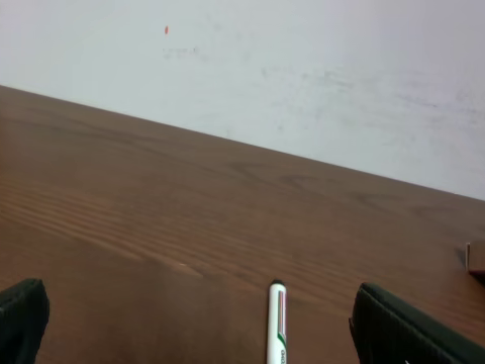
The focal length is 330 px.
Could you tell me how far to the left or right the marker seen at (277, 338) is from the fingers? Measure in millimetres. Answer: 65 millimeters to the right
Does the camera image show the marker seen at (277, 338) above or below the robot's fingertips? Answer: below
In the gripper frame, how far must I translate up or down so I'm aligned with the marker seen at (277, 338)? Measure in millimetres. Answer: 155 millimeters down
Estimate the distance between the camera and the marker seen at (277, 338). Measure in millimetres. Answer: 262 millimeters
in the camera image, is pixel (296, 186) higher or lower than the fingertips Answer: higher
